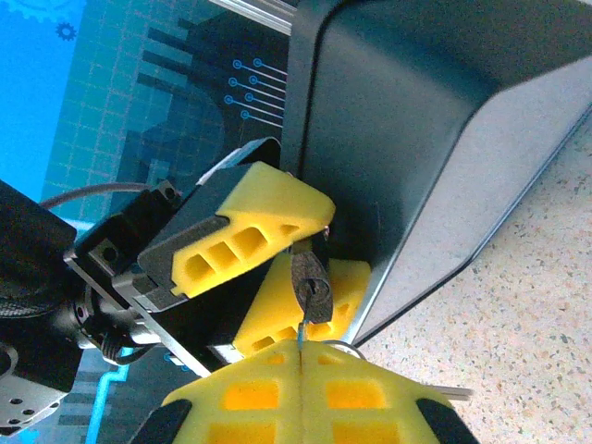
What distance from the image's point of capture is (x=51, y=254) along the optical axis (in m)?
0.19

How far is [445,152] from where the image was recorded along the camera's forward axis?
10.7 cm

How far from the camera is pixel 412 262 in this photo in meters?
0.16

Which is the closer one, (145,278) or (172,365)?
(145,278)

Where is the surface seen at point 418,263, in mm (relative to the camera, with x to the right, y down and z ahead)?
(55, 17, 166)

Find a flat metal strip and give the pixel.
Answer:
(453, 394)

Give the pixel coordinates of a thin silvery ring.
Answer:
(346, 346)

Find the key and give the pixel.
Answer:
(302, 329)

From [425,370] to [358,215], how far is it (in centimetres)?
20.2

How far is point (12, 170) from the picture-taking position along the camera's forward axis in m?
0.61

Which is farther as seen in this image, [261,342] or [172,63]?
[172,63]

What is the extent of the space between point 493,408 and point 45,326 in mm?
277

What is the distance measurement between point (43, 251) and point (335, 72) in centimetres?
16.8

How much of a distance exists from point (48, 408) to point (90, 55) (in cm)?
62.8

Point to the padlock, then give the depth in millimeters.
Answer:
[313, 282], 126 millimeters

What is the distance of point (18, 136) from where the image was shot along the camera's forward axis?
0.61 m

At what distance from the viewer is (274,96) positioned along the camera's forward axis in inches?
30.23

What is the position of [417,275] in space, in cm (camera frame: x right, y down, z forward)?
(6.0, 2.5, 18.0)

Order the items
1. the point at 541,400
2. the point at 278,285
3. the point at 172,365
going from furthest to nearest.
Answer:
the point at 172,365 → the point at 541,400 → the point at 278,285

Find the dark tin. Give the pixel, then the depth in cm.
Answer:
(416, 111), 10.8 cm

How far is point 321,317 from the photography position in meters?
0.13

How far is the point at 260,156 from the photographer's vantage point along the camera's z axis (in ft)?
0.70
